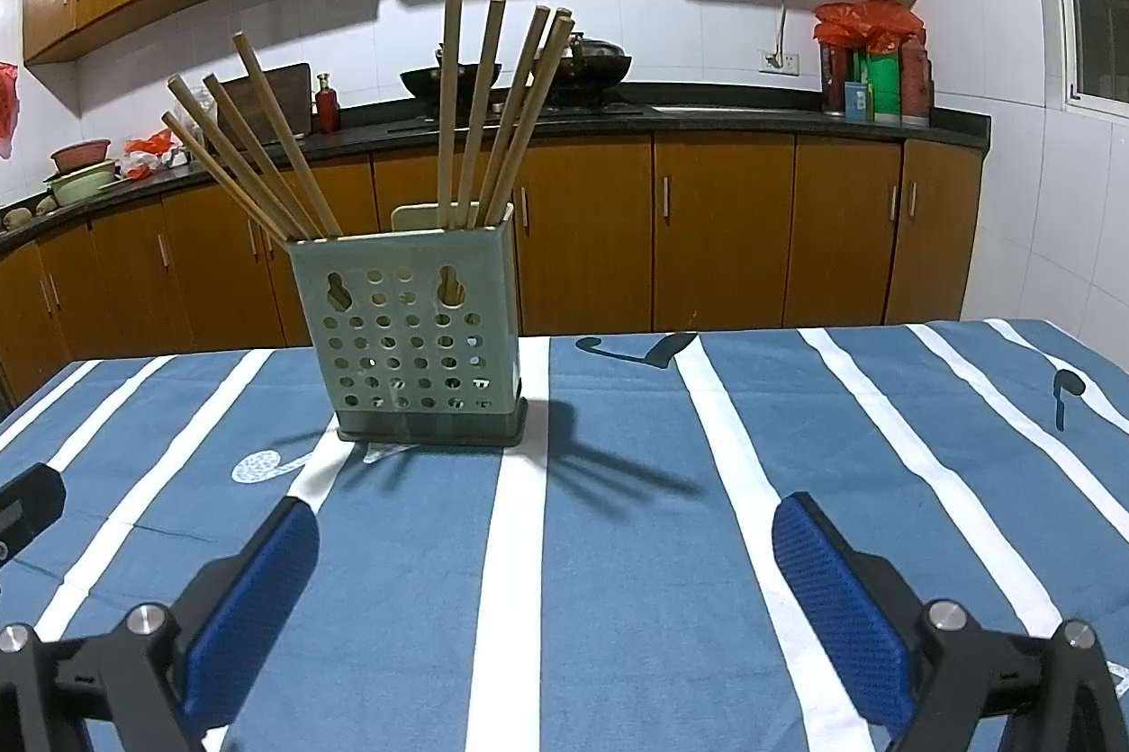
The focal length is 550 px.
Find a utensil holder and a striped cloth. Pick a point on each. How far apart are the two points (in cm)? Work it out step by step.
Utensil holder: pixel (412, 320), depth ≈ 32.0 cm
Striped cloth: pixel (547, 693), depth ≈ 19.2 cm
Gap across the image ≈ 17.5 cm
Depth gap = 32.0 - 19.2 = 12.8 cm
Distance = sqrt(gap across the image^2 + depth gap^2) = sqrt(17.5^2 + 12.8^2) = 21.7 cm
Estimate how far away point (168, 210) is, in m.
1.422
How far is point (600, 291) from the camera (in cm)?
157.0
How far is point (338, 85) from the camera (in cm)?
179.7
